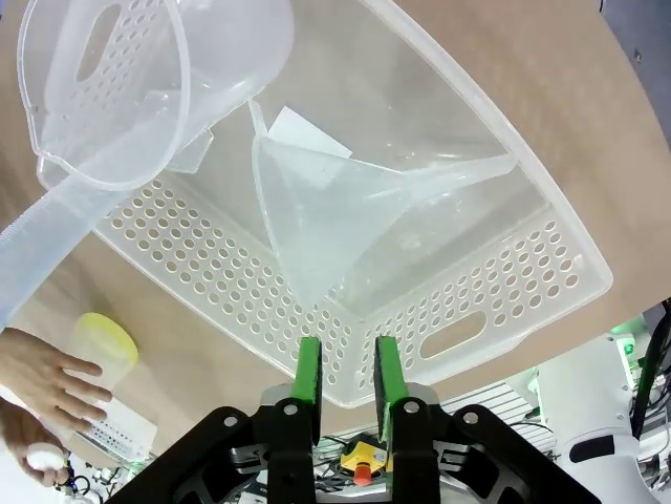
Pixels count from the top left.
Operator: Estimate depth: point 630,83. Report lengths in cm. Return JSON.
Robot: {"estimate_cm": 15.3}
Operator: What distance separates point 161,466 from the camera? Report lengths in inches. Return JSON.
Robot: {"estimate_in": 3.0}
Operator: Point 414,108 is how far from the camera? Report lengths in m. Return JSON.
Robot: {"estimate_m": 0.201}
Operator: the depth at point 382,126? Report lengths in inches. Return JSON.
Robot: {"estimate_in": 8.4}
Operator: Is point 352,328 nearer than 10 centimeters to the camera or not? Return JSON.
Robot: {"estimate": false}
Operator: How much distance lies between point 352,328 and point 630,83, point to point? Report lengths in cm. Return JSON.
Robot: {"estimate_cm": 27.5}
